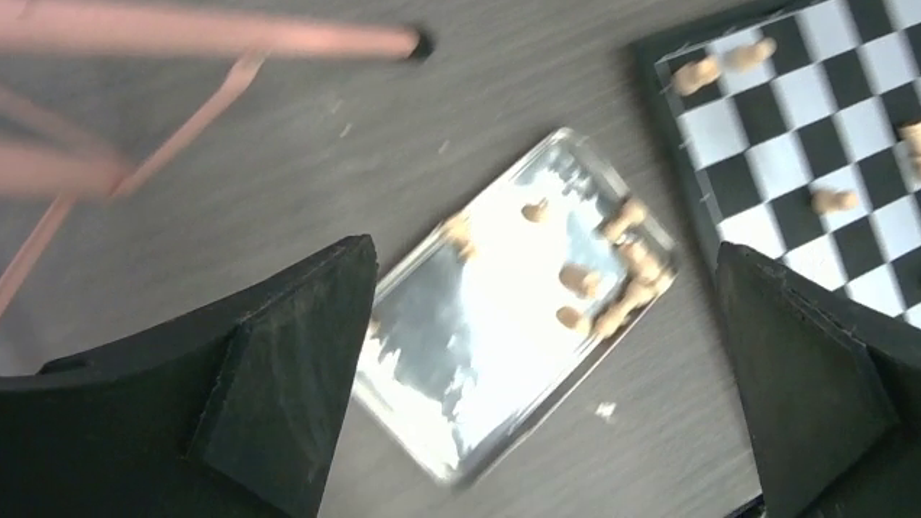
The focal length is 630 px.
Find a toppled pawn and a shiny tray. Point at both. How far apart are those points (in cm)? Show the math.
Toppled pawn: pixel (697, 75), depth ≈ 36.1 cm
Shiny tray: pixel (475, 358), depth ≈ 36.7 cm
Offset across the image ≈ 20.9 cm
Depth offset = 36.7 - 36.1 = 0.6 cm
Total distance = √(offset across the image² + depth offset²) = √(20.9² + 0.6²) = 20.9 cm
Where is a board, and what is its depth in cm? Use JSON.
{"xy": [905, 39], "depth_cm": 43.1}
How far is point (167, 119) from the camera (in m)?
0.334
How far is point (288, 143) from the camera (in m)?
0.348
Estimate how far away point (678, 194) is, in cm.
40.5
